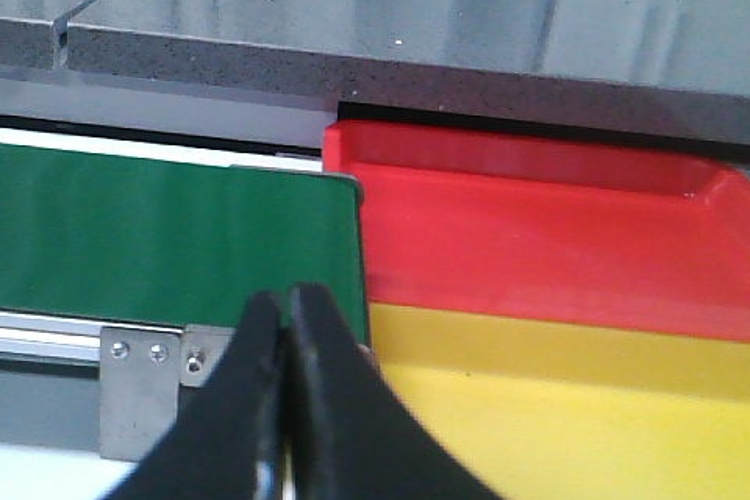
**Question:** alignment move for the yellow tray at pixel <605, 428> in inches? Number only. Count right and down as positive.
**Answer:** 6, 7

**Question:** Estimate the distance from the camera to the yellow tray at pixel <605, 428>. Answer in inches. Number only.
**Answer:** 15

